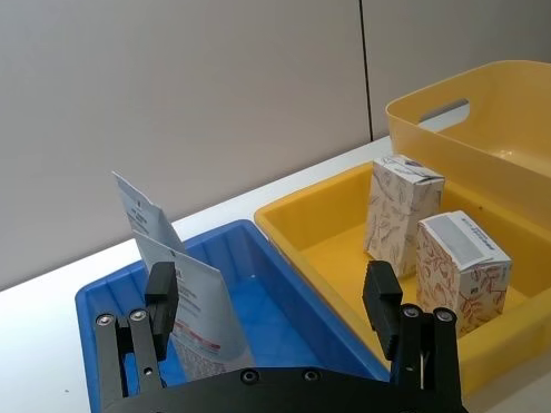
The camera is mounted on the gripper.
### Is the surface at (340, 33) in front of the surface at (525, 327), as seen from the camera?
nope

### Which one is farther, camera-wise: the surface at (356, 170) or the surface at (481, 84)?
surface at (481, 84)

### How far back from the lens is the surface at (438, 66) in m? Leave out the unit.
0.653

